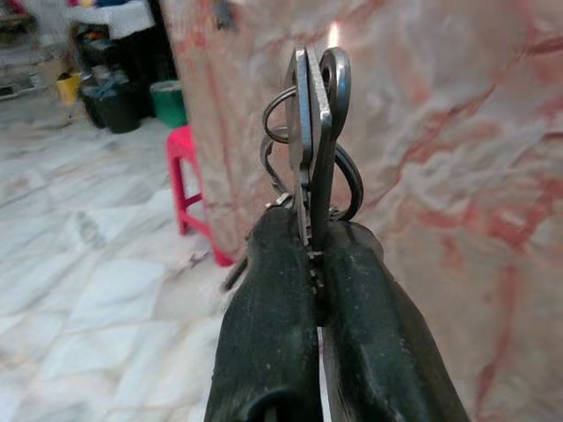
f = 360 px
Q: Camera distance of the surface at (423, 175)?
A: Looking through the camera, the surface at (423, 175) is about 455 millimeters away.
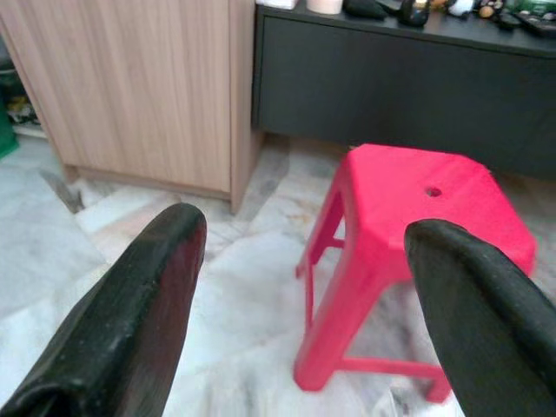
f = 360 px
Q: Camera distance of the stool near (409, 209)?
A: Looking through the camera, the stool near (409, 209) is about 540 millimeters away.
